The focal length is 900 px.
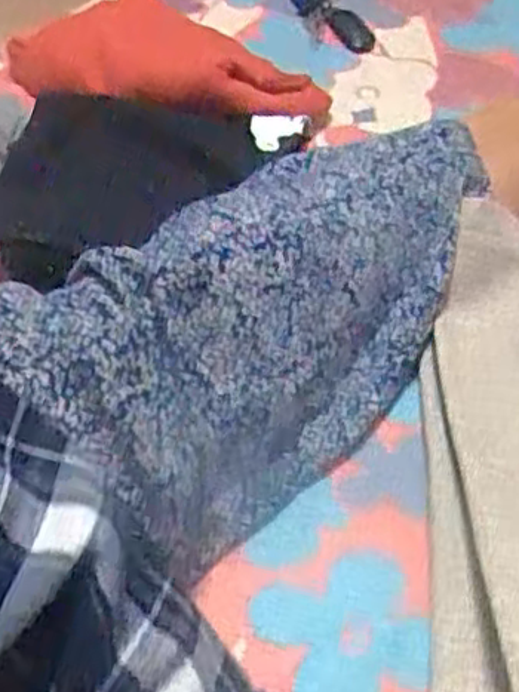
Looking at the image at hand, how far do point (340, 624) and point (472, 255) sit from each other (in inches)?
9.66

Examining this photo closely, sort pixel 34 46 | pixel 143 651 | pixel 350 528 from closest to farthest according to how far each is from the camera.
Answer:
1. pixel 143 651
2. pixel 350 528
3. pixel 34 46

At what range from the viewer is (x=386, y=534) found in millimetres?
525

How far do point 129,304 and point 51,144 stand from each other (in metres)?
0.25

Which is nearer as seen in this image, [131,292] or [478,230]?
[131,292]

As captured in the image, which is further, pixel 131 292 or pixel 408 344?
pixel 408 344

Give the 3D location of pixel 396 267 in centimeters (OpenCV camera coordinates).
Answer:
(8.7, -5.0, 57.0)

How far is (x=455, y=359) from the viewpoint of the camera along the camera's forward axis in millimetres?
574

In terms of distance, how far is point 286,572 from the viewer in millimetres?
519

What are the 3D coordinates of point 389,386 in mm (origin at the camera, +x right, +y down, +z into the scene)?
(80, 24, 567)

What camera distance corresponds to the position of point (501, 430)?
528mm

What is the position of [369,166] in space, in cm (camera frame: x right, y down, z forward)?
(7.3, -11.9, 59.1)

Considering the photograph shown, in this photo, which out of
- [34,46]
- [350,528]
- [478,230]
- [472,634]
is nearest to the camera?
[472,634]

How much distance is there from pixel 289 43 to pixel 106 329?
0.48 meters

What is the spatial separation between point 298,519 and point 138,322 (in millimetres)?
151

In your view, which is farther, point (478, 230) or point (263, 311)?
point (478, 230)

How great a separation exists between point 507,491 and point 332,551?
10.4 centimetres

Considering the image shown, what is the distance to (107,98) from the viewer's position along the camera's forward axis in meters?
0.70

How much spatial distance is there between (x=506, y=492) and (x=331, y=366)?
12.0 centimetres

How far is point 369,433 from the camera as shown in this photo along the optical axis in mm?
558

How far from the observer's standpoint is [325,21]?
0.84 metres

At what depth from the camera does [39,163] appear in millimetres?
669

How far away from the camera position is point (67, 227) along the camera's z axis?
62.7cm
